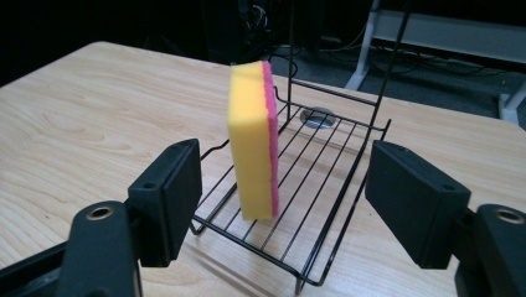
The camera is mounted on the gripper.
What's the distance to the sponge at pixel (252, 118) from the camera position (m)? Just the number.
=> 0.155
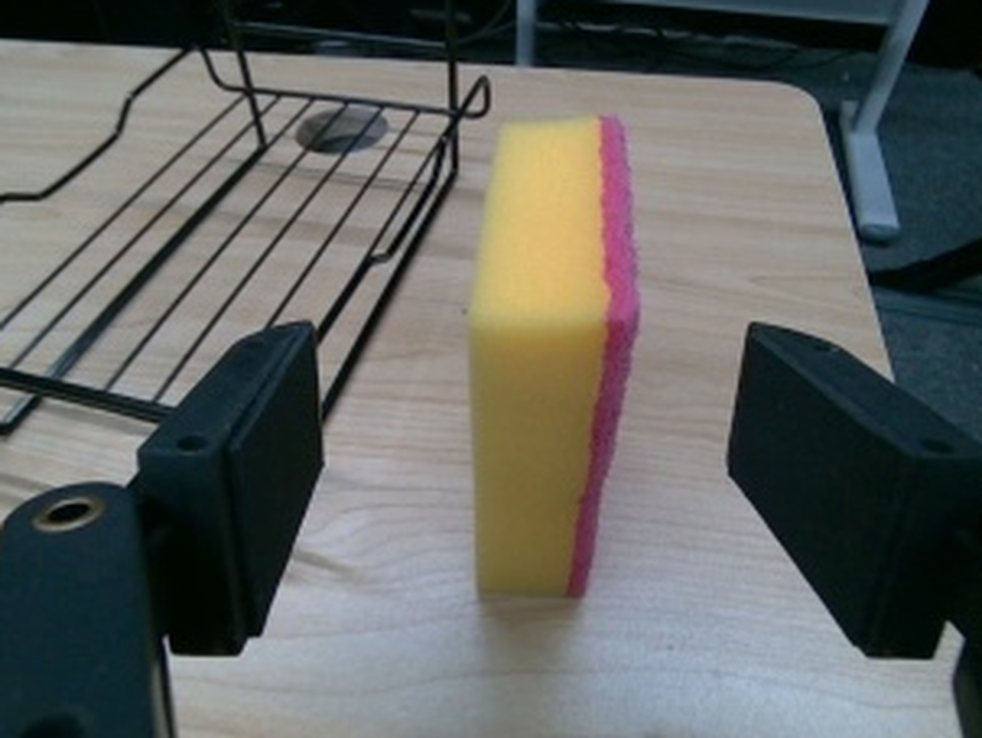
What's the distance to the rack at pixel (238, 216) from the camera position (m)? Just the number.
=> 0.330
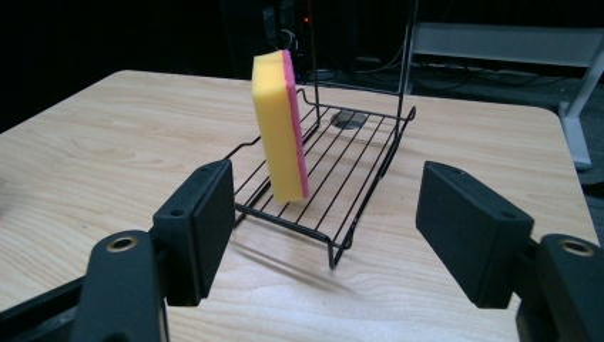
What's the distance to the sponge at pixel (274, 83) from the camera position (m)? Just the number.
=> 0.208
